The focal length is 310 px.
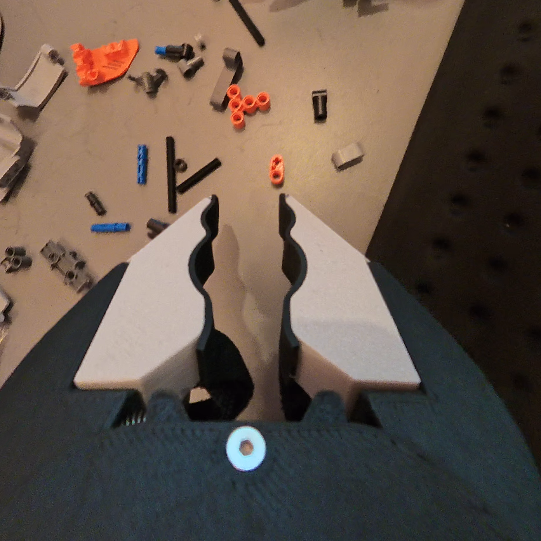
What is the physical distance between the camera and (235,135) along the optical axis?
0.176 metres

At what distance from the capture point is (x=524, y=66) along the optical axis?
0.142m

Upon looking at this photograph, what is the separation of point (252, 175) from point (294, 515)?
157mm

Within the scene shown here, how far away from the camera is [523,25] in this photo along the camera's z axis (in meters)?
0.141

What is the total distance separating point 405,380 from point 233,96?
0.540 feet

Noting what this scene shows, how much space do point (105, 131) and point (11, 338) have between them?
0.144 metres

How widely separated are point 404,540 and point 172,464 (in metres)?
0.033

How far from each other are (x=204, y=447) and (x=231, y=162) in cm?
15.5

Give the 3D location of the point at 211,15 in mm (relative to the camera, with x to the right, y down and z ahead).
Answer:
(-38, -161, 174)

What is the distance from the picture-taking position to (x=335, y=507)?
1.92 inches

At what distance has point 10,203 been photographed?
190 millimetres

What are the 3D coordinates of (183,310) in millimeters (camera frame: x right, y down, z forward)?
(-22, 9, 78)

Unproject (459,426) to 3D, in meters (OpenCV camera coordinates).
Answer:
(0.033, 0.027, 0.062)

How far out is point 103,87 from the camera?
0.181 meters

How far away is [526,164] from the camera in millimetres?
144

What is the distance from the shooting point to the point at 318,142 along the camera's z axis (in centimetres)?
17.2

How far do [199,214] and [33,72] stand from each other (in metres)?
0.187

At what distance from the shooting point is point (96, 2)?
0.589 feet
